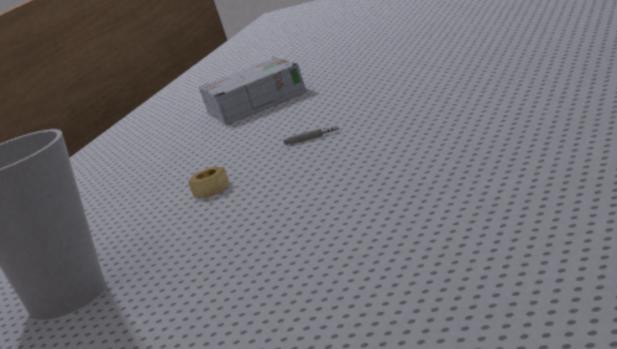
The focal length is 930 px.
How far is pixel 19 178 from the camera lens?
527 mm

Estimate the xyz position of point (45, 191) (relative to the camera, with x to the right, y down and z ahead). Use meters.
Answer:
(-0.155, 0.010, 0.539)

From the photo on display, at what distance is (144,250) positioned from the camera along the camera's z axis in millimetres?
629

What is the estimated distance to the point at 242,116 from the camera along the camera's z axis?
0.871 metres

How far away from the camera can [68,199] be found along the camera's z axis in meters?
0.554

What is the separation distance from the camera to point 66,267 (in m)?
0.556

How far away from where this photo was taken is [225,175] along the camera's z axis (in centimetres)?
70.1

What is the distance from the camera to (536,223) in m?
0.494

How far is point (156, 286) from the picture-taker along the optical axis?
1.852 ft

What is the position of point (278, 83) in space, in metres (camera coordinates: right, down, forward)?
(-0.028, -0.085, 0.876)

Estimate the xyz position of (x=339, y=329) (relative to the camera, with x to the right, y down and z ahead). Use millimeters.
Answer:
(15, 75, 450)

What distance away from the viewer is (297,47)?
109.3 centimetres
